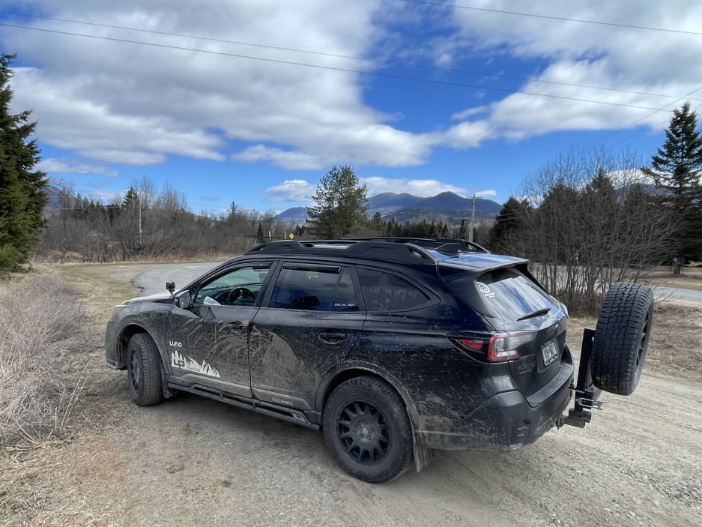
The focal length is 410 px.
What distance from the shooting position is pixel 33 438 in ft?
11.7

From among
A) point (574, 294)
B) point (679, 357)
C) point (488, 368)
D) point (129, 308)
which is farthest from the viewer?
point (574, 294)

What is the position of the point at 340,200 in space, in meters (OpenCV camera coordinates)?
(-1.44, -8.62, 56.10)

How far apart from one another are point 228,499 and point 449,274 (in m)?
2.21

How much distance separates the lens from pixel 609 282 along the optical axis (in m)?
12.5

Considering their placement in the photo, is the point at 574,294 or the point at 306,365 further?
the point at 574,294

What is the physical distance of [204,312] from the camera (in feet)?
13.2

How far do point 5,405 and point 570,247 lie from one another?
553 inches

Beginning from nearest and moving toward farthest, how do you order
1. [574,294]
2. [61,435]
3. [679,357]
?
1. [61,435]
2. [679,357]
3. [574,294]

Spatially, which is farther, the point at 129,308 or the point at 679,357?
the point at 679,357

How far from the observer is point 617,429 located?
409cm

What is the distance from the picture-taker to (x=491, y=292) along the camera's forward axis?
116 inches

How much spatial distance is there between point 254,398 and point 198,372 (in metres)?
0.73

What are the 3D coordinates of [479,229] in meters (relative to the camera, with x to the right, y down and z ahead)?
(20.00, -5.37, 63.83)

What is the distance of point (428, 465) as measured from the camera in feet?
10.7

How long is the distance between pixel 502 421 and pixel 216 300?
2.83 metres

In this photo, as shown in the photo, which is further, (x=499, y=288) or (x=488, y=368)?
(x=499, y=288)

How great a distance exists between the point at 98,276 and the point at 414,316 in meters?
24.0

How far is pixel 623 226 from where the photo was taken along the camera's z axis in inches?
479

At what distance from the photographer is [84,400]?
4.51m

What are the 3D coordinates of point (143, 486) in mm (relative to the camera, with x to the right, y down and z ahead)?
(-1509, 1624, 2976)

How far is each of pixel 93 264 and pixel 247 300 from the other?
125 feet

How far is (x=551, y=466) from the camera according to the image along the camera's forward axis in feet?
11.0
